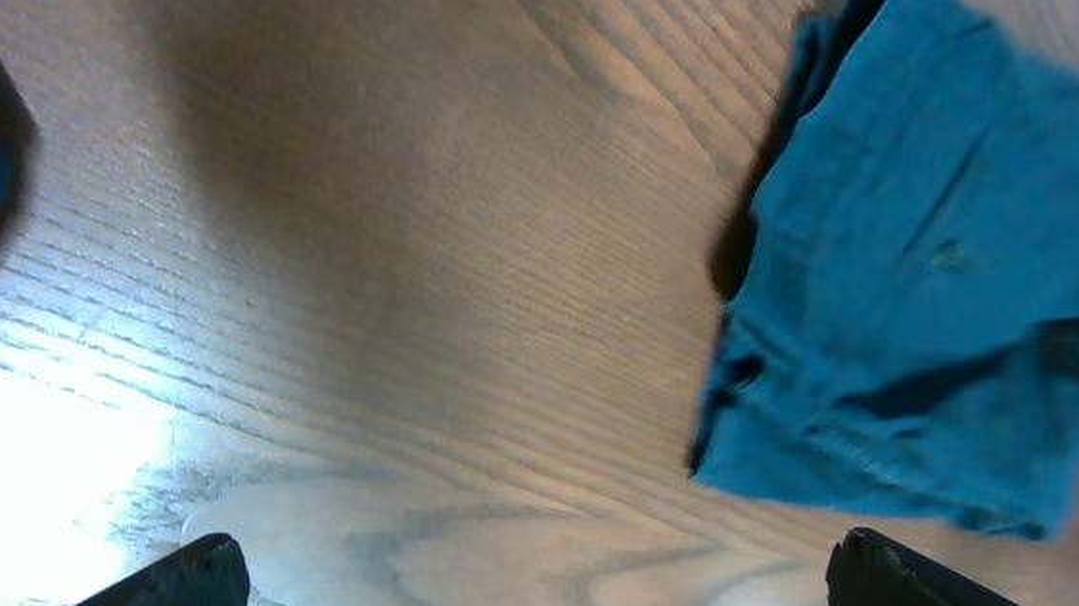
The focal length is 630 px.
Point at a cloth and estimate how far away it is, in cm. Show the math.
Pixel: (949, 206)
Opposite edges: (882, 514), (1007, 37)
Size in pixels = √((1007 - 882)² + (514 - 37)²) = 493 px
Physical size ≈ 31.7 cm
Distance from the camera = focal length × physical size / size in pixels = 630 × 31.7 / 493 = 40.5 cm
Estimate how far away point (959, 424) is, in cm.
45.1
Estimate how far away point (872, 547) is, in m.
0.085
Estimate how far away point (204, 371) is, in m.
0.218
